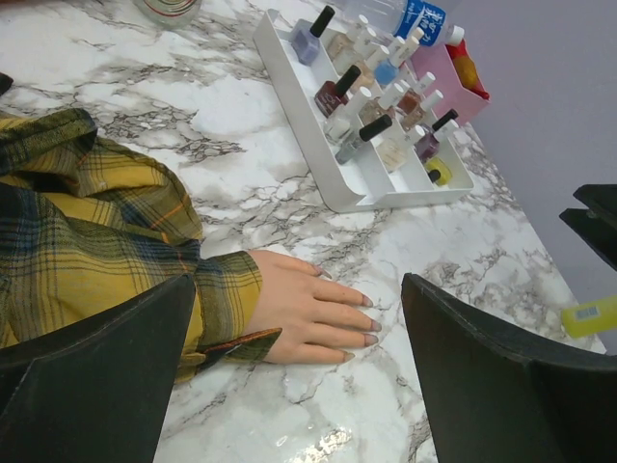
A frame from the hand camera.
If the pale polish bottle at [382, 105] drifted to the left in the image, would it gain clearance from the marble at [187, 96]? No
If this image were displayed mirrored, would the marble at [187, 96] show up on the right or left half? Right
